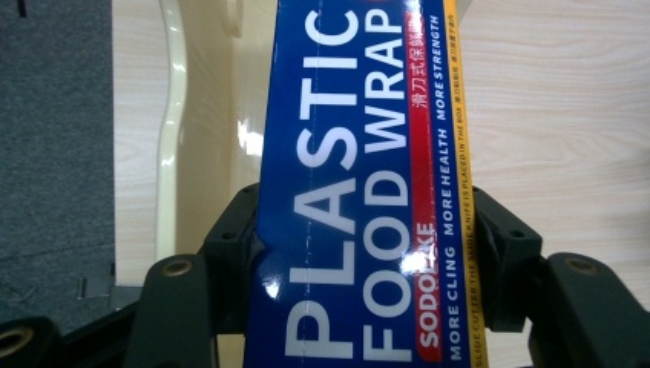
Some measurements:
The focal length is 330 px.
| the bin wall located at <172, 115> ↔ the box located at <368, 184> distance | 0.141m |
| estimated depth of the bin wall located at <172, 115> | 0.182m |
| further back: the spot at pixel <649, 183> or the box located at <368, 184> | the spot at pixel <649, 183> |
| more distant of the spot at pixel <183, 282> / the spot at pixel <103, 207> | the spot at pixel <103, 207> |
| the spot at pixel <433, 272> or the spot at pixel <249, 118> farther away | the spot at pixel <249, 118> |
